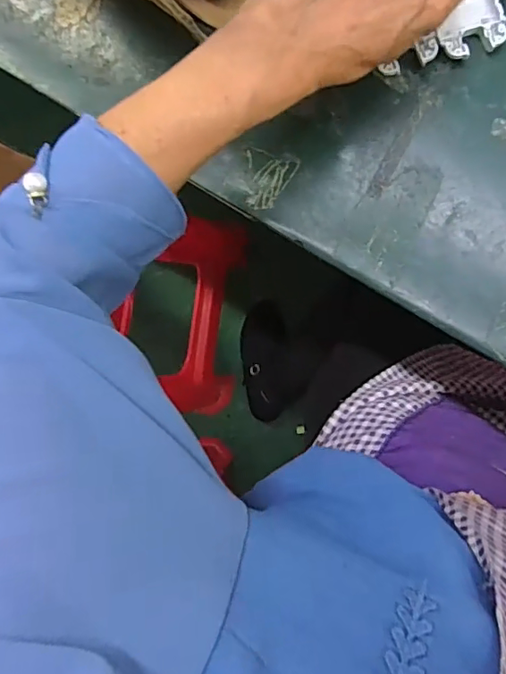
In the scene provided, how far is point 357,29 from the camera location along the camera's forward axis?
0.251 metres

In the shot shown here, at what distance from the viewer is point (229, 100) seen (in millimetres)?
252

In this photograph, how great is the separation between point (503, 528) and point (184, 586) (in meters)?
0.234

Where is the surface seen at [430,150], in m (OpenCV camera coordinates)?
(0.120, -0.127, 0.334)

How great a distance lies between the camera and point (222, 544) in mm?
223

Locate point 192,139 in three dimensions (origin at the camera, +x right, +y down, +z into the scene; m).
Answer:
(-0.030, -0.100, 0.258)

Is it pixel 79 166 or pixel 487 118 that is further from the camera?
pixel 487 118

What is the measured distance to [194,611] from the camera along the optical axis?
201mm

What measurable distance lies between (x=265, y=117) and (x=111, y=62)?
19.2 cm

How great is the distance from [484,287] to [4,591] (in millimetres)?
291

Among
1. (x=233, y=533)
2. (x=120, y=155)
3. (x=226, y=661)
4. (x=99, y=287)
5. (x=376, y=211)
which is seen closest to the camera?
(x=226, y=661)

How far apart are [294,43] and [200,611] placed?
248 mm

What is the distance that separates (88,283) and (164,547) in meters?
0.139

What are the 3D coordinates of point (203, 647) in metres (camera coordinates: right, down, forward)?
(-0.014, 0.097, 0.193)

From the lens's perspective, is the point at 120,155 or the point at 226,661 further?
the point at 120,155

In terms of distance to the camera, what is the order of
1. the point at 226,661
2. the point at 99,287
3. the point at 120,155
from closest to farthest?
the point at 226,661 → the point at 120,155 → the point at 99,287

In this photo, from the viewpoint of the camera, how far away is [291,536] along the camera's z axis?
0.242 metres

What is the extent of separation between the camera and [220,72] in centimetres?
24.8

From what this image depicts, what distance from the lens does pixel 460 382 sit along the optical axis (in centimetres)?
53.7

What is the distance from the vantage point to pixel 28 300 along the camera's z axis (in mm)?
253

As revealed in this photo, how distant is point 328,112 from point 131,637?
0.308 meters

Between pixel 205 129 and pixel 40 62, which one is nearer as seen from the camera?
pixel 205 129

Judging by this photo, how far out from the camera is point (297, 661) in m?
0.202
